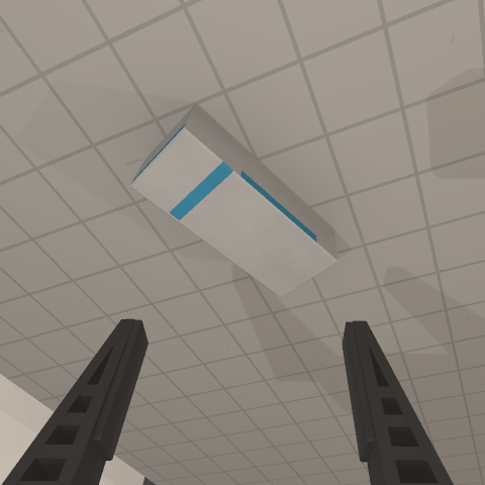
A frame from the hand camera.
the box at (235, 204) depth along approach from the fingertips:
0.05 m
end effector lateral offset to the spot at (213, 17):
left 0.01 m
the spot at (213, 17) distance from viewpoint:
0.15 m
